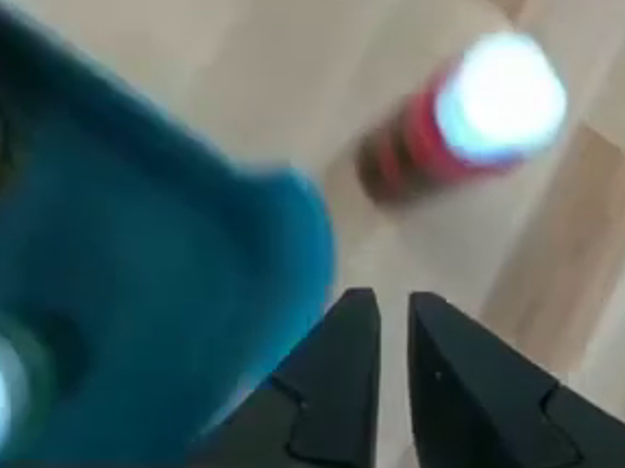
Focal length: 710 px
Q: 2 inches of clearance, enough for the white cap seen at <501, 101>? (Y/N)
A: Y
Q: If I'm looking through this camera, how far away is the white cap seen at <501, 101> (inches)? A rough figure will do. Digits only.
A: 7
